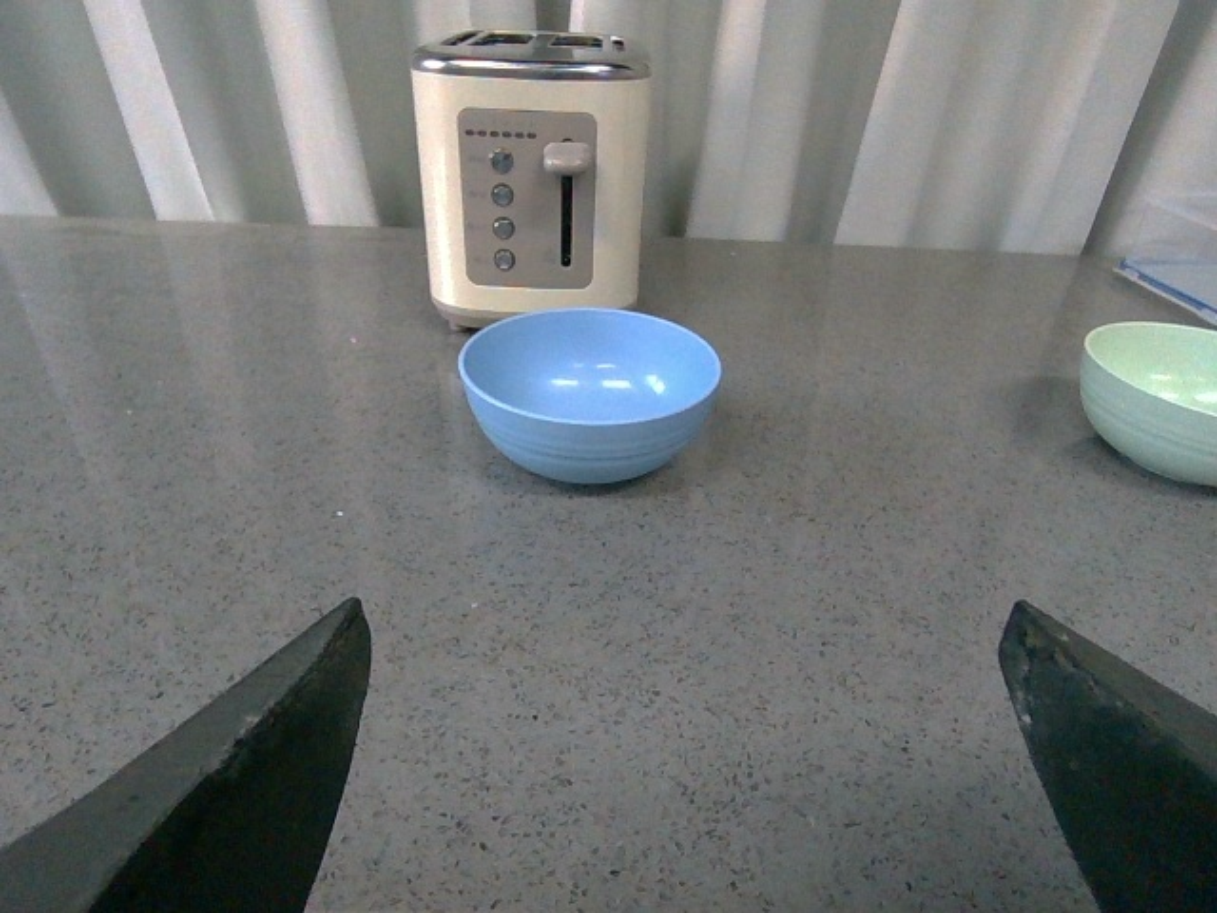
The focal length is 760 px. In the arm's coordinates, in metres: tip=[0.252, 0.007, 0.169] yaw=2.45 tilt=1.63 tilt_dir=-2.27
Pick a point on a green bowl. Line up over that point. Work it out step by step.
Green bowl: pixel (1159, 398)
Spot straight below the gripper: below the picture
Offset right in the picture ≈ 0.274 m
Offset up in the picture ≈ 0.272 m
Picture right, in the arm's axes = (cos(yaw), sin(yaw)) = (cos(2.45), sin(2.45)) = (-0.770, 0.638)
Picture up, in the arm's axes = (-sin(yaw), cos(yaw)) = (-0.638, -0.770)
Move = offset right × picture right + offset up × picture up = 0.274 × (-0.770, 0.638) + 0.272 × (-0.638, -0.770) = (-0.385, -0.035) m
Goal = tip + move = (0.252, 0.007) + (-0.385, -0.035) = (-0.133, -0.028) m
Length of the move = √((-0.385)² + (-0.035)²) = 0.387 m
Already lined up (within 0.02 m)? 0.387 ≥ 0.02, so no
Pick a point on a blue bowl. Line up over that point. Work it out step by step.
Blue bowl: pixel (592, 394)
Spot straight below the gripper: below the picture
Offset right in the picture ≈ -0.013 m
Offset up in the picture ≈ 0.342 m
Picture right, in the arm's axes = (cos(yaw), sin(yaw)) = (cos(2.45), sin(2.45)) = (-0.770, 0.638)
Picture up, in the arm's axes = (-sin(yaw), cos(yaw)) = (-0.638, -0.770)
Move = offset right × picture right + offset up × picture up = -0.013 × (-0.770, 0.638) + 0.342 × (-0.638, -0.770) = (-0.208, -0.272) m
Goal = tip + move = (0.252, 0.007) + (-0.208, -0.272) = (0.044, -0.265) m
Length of the move = √((-0.208)² + (-0.272)²) = 0.342 m
Already lined up (within 0.02 m)? 0.342 ≥ 0.02, so no
